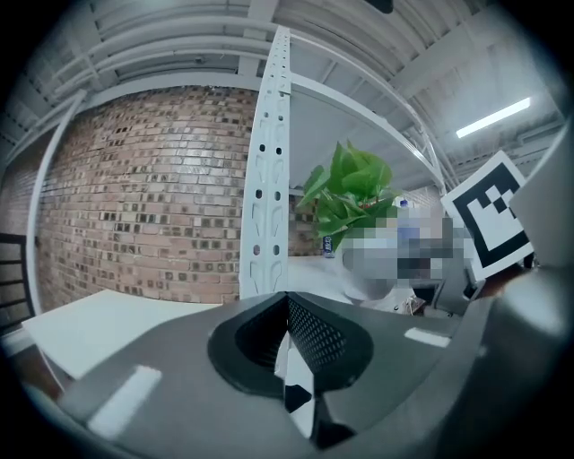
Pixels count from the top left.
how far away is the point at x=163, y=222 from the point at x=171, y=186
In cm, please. 20.1 centimetres
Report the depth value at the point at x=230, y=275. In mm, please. 662 millimetres
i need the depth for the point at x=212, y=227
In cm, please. 65.3 centimetres
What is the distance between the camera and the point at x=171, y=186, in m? 0.593 metres
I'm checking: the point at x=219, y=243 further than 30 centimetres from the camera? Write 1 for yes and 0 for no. 1
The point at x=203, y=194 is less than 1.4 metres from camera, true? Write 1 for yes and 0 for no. 1
